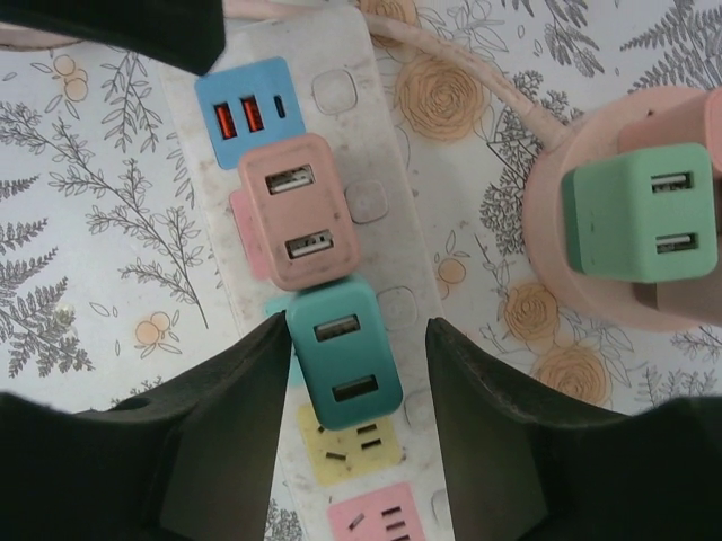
Using depth, how far is the green plug at (637, 215) from the pink plug at (296, 210)? Report lengths in centimeters. Return JSON.

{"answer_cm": 10.0}

To pick up the teal plug at (341, 355), how wide is it across? Report lengths in centimeters. Return JSON.

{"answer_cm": 2.5}

Give me the depth of the pink dish. Report lengths in centimeters. Return JSON.

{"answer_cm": 17.7}

Give me the width of the pink plug at (296, 210), please. Report lengths in centimeters. Return JSON.

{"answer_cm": 2.5}

What distance is the blue USB panel from the camera at? Report lengths in centimeters. Return JSON.

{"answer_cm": 16.2}

What is the true length of the teal plug at (341, 355), not its size in pixels? Report lengths in centimeters. Return JSON.

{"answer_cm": 4.0}

